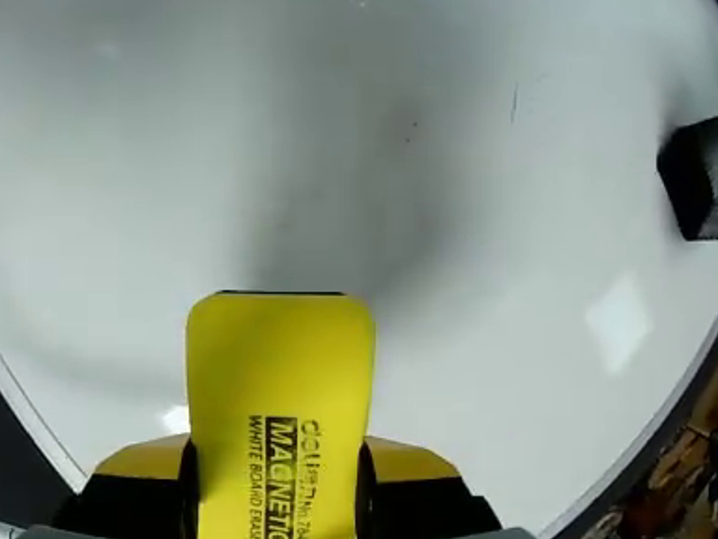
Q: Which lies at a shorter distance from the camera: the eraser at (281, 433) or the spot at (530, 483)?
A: That's the eraser at (281, 433).
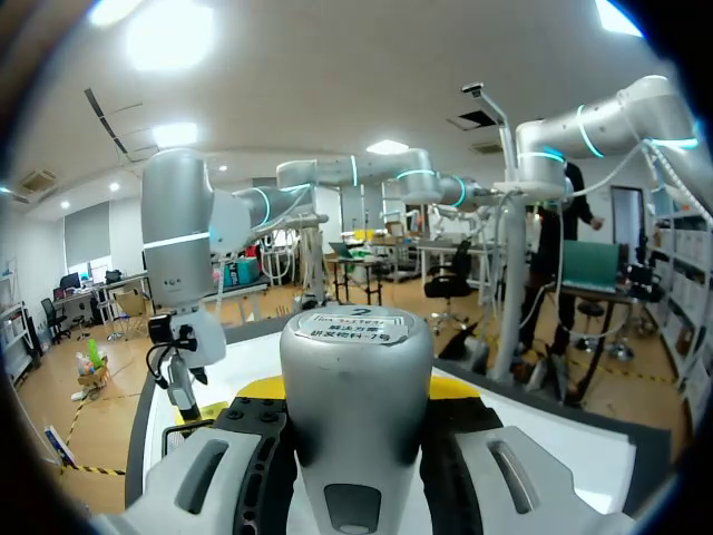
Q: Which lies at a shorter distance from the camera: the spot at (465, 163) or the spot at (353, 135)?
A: That's the spot at (353, 135).
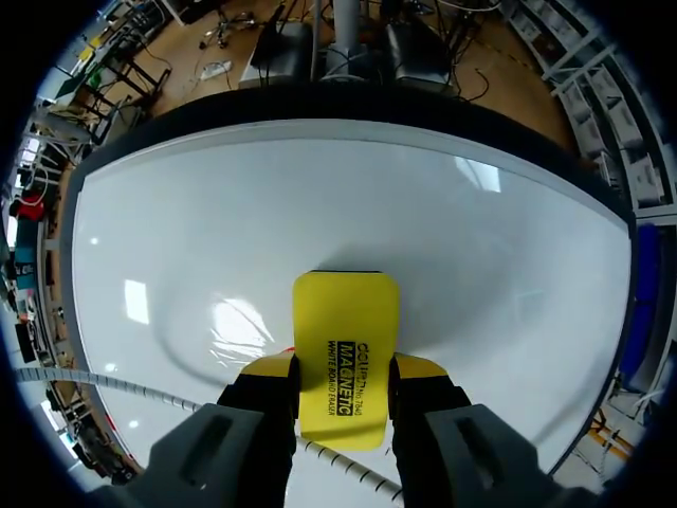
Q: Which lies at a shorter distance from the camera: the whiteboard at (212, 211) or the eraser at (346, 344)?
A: That's the eraser.
